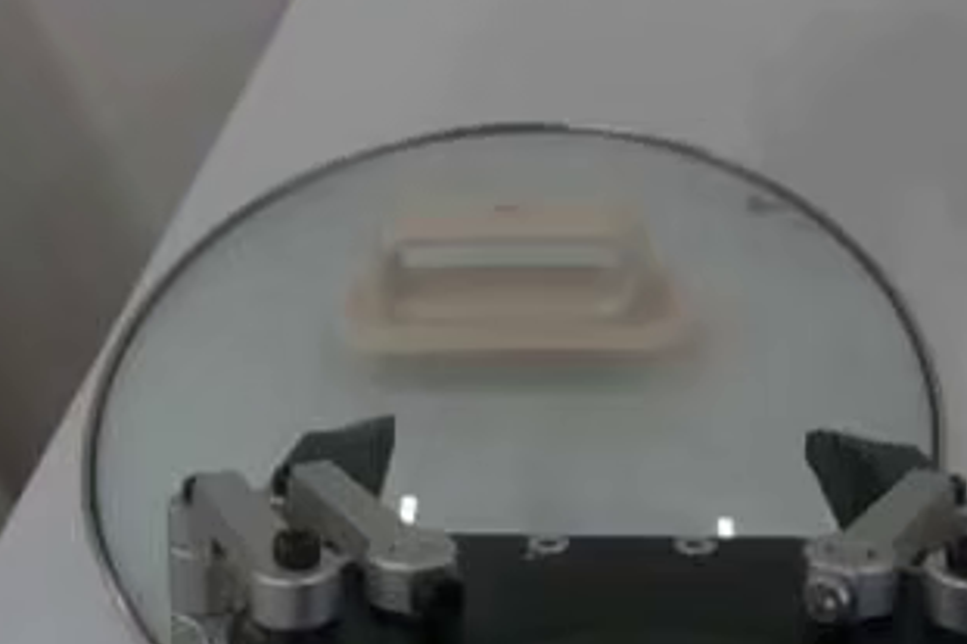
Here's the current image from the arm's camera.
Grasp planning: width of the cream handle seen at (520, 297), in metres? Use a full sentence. The cream handle seen at (520, 297) is approximately 0.047m in width.
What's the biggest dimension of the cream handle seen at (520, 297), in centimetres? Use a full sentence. The real-world length of the cream handle seen at (520, 297) comes to approximately 10.5cm.
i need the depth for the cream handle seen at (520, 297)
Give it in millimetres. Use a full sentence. In camera coordinates, the cream handle seen at (520, 297) has a depth of 330mm.
